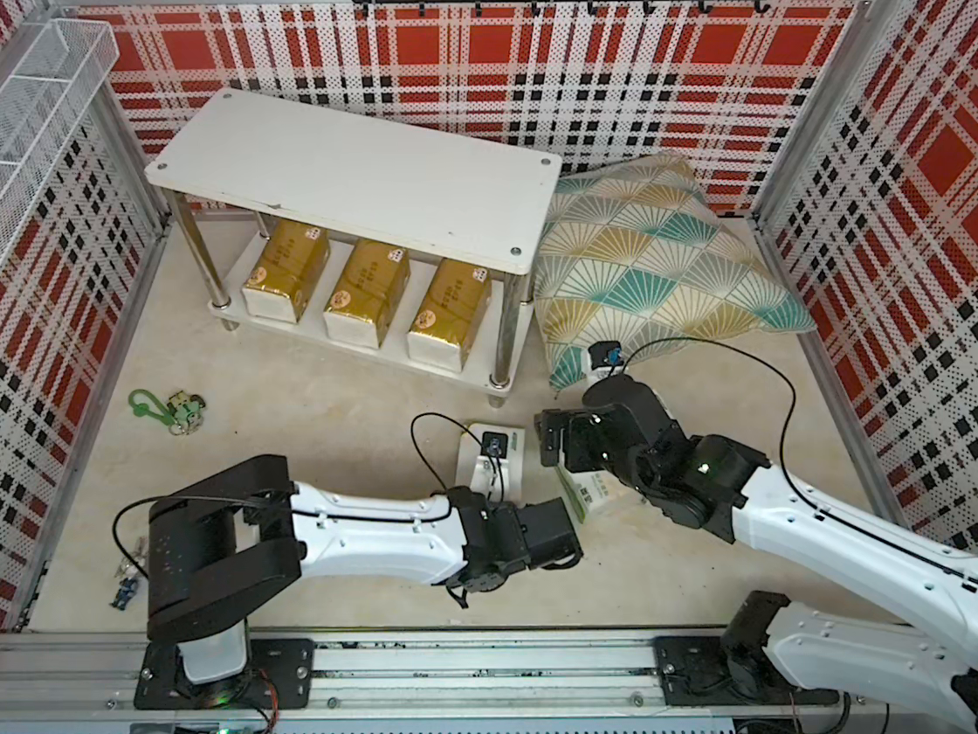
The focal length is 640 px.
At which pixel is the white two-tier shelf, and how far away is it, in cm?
(411, 248), 74.1 cm
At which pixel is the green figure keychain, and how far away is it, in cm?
(182, 413), 95.4 cm
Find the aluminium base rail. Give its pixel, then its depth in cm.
(492, 703), 74.3 cm
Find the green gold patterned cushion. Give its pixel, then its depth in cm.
(636, 253), 95.3 cm
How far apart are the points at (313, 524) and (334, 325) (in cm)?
49.2
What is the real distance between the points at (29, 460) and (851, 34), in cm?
135.5
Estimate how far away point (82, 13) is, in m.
0.956
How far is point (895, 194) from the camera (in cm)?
93.2
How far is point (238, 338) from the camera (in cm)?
108.4
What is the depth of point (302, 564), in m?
0.442
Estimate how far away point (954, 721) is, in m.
0.480
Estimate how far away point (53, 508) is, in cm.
92.9
